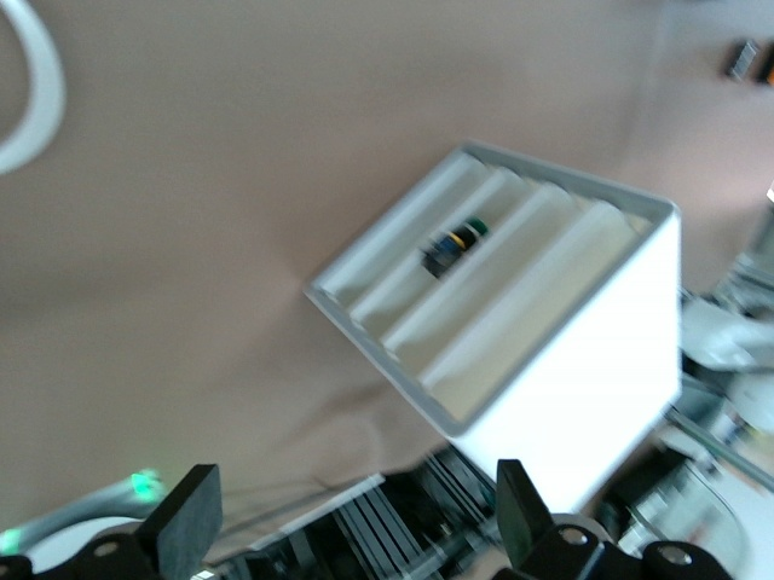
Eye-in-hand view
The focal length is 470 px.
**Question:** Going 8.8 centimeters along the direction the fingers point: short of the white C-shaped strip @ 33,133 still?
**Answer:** Yes.

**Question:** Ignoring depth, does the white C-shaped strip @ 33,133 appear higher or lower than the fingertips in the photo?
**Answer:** Higher.

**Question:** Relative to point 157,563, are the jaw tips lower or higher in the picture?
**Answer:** Higher.

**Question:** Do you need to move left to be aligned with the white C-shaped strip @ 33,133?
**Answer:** Yes.

